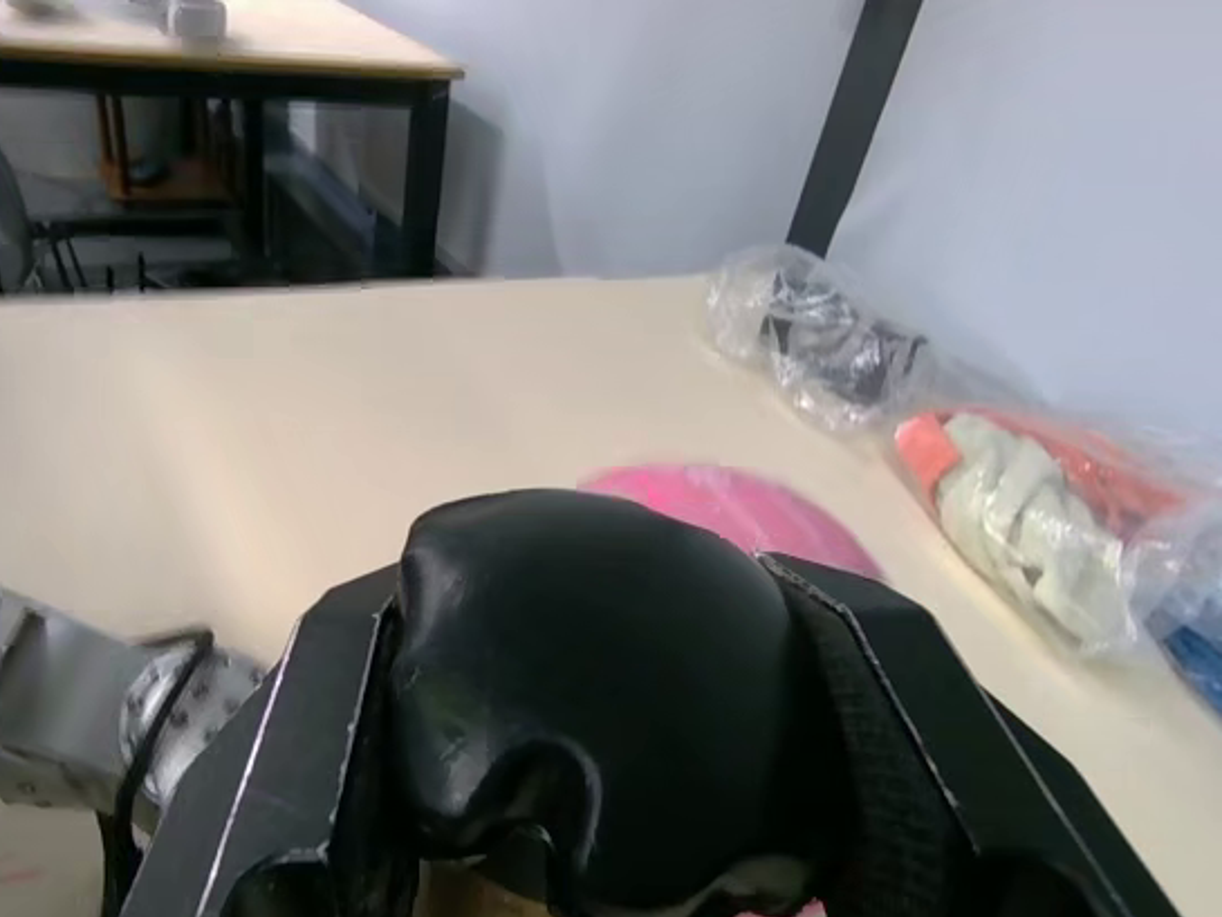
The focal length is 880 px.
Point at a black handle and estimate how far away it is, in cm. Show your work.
Location: (595, 693)
Opposite edges: (386, 691), (832, 739)
Size in the image = sqrt((832 - 386)^2 + (739 - 691)^2) = 449 px
True size: about 3.7 cm
Distance = focal length * true size / size in the image = 880 * 3.7 / 449 = 7.3 cm
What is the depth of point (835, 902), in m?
0.07
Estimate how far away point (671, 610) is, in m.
0.07
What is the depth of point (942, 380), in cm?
76.0
